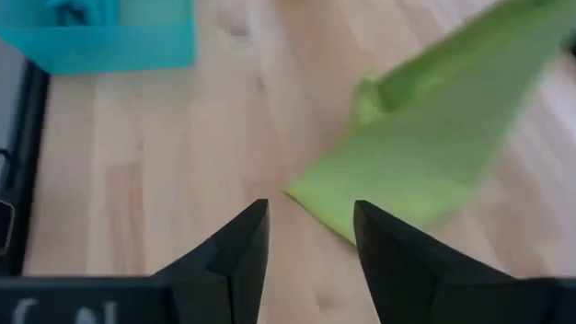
The spot at (x=468, y=184) is how far from the camera, in mm? Answer: 317
Which one is more in the foreground, the spot at (x=3, y=181) or the spot at (x=43, y=69)? Answer: spot at (x=3, y=181)
Camera-wise, the spot at (x=420, y=271) or the spot at (x=430, y=225), which is closer? Answer: spot at (x=420, y=271)
Identify whichever of the spot at (x=148, y=61) and the spot at (x=113, y=243) lies farther from the camera. Answer: spot at (x=148, y=61)
